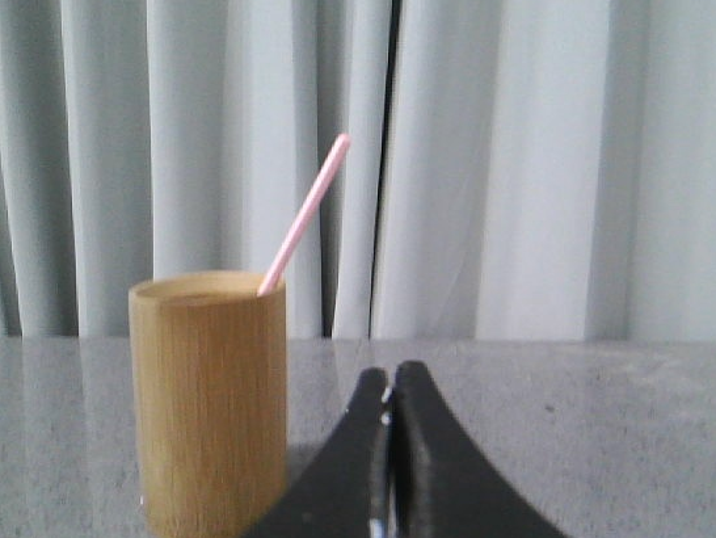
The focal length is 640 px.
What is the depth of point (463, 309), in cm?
74.4
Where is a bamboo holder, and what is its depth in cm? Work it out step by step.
Position in the image: (207, 337)
Edge pixels: (135, 411), (284, 404)
Size in pixels = √((284 − 135)² + (411 − 404)²) = 149 px
Physical size ≈ 7.7 cm
Depth = focal length × physical size ÷ size in pixels = 640 × 7.7 ÷ 149 = 33.1 cm
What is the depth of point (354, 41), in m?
0.673
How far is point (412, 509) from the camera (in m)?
0.081
